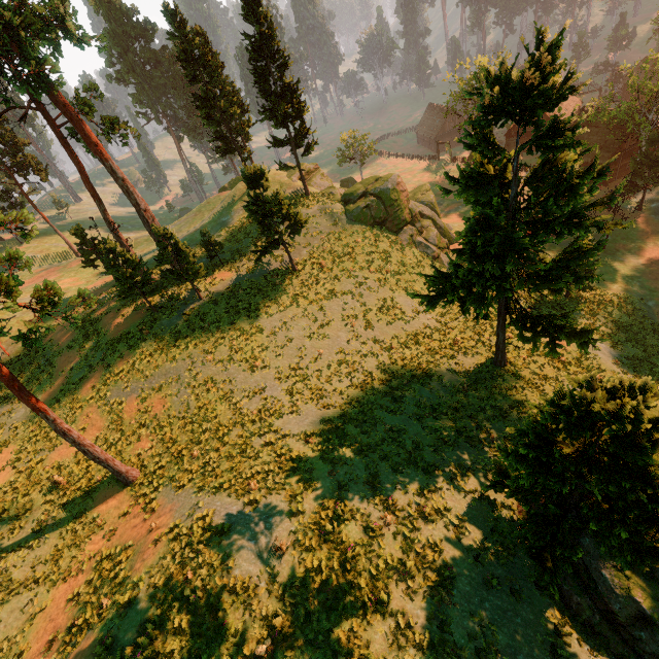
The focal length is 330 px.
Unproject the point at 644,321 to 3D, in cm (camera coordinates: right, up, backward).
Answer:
(2602, 64, -2725)

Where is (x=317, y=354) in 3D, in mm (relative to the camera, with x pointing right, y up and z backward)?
(-815, -1736, -22672)

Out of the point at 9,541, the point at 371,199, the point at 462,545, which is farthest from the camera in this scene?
the point at 371,199

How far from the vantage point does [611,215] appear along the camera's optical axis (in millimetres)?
12266

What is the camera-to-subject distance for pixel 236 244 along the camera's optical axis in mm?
33469

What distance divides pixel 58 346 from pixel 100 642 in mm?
24955

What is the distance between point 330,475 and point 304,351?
32.5ft

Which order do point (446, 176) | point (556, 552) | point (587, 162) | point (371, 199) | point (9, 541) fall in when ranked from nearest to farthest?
1. point (556, 552)
2. point (446, 176)
3. point (9, 541)
4. point (371, 199)
5. point (587, 162)

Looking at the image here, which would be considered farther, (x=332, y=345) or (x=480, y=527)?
(x=332, y=345)

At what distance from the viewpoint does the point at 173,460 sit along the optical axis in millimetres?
17922

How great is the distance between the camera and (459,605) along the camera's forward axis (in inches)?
396

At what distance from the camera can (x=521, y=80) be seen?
11195 mm

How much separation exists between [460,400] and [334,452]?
8339mm

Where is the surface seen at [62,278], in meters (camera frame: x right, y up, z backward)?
(-33.43, 6.38, -41.22)

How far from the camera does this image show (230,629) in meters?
9.60

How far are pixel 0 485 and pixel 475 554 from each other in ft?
82.1

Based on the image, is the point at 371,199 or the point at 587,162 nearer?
the point at 371,199

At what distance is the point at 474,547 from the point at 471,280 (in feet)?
35.3

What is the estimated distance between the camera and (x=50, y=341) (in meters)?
28.8

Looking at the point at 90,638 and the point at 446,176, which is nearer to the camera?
the point at 90,638

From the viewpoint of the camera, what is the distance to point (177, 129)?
73.4 metres

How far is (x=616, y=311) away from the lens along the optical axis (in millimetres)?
27875

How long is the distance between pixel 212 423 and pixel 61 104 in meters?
22.3
